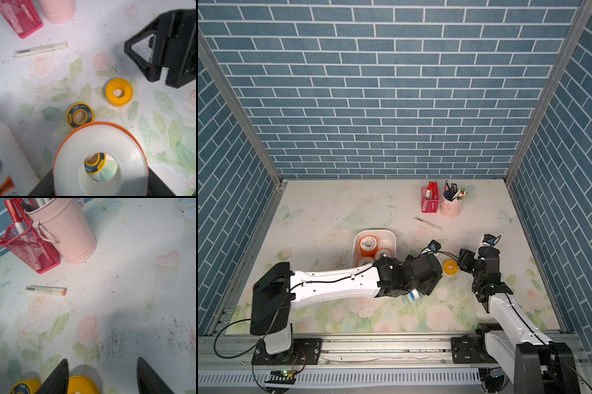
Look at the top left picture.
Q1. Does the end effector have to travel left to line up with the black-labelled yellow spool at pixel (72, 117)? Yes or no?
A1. yes

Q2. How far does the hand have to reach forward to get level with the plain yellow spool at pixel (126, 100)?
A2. 142 millimeters

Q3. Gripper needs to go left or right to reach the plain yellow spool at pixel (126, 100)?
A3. right

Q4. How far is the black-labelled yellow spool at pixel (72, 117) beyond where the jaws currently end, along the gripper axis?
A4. 121 millimeters

